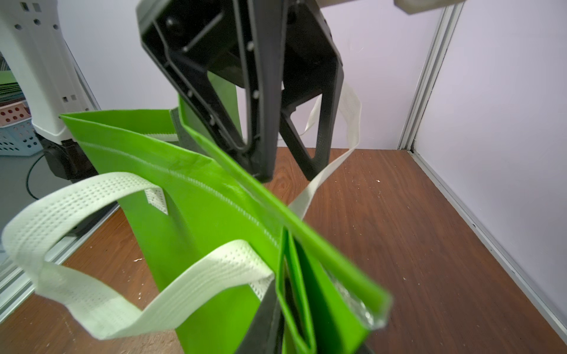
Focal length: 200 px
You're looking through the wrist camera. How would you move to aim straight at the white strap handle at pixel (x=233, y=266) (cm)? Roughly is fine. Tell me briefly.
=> Roughly 3 cm to the left and 1 cm up.
